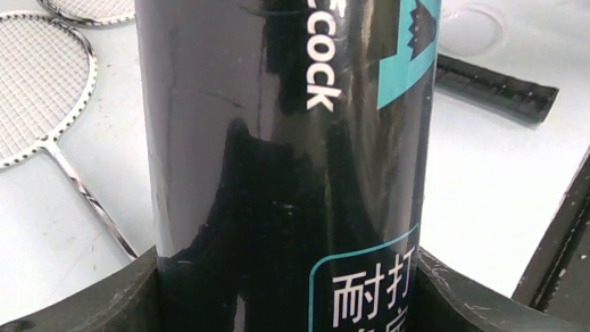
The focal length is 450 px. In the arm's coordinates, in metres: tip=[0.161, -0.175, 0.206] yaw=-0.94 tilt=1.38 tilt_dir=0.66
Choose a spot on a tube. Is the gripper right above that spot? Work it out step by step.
Tube: at (287, 25)
Spot straight below the gripper: (291, 243)
Offset right in the image ~ 0.014 m
Offset up in the image ~ 0.002 m
Image right, in the arm's axes = (cos(yaw), sin(yaw)) = (cos(-0.94), sin(-0.94)) = (0.590, -0.808)
Image up, in the arm's axes = (-sin(yaw), cos(yaw)) = (0.808, 0.590)
Move = offset right * image right + offset up * image up = 0.014 * (0.590, -0.808) + 0.002 * (0.808, 0.590) = (0.010, -0.010) m
New position = tip + move = (0.161, -0.175) + (0.010, -0.010) = (0.171, -0.185) m
Length of the move = sqrt(0.010**2 + (-0.010)**2) = 0.014 m
Lined up (within 0.02 m)? 0.014 < 0.02, so yes
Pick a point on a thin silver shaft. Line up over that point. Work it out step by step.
Thin silver shaft: at (49, 147)
Spot straight below the gripper: (291, 243)
Offset right in the image ~ -0.274 m
Offset up in the image ~ 0.190 m
Image right, in the arm's axes = (cos(yaw), sin(yaw)) = (cos(-0.94), sin(-0.94)) = (0.590, -0.808)
Image up, in the arm's axes = (-sin(yaw), cos(yaw)) = (0.808, 0.590)
Move = offset right * image right + offset up * image up = -0.274 * (0.590, -0.808) + 0.190 * (0.808, 0.590) = (-0.008, 0.333) m
New position = tip + move = (0.161, -0.175) + (-0.008, 0.333) = (0.153, 0.158) m
Length of the move = sqrt((-0.008)**2 + 0.333**2) = 0.333 m
Lined up before the move (within 0.02 m)? 0.333 >= 0.02, so no
